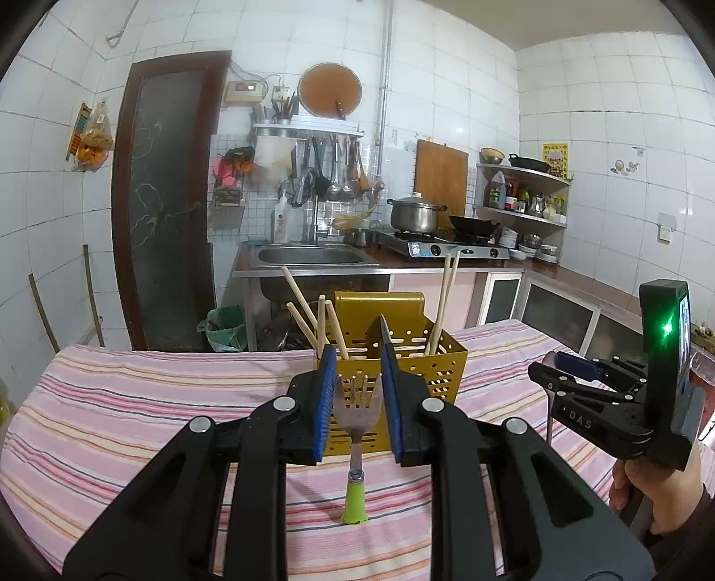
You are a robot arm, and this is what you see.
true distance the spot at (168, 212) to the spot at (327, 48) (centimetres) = 133
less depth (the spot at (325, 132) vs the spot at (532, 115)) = spot at (325, 132)
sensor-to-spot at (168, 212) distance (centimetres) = 123
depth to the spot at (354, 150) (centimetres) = 141
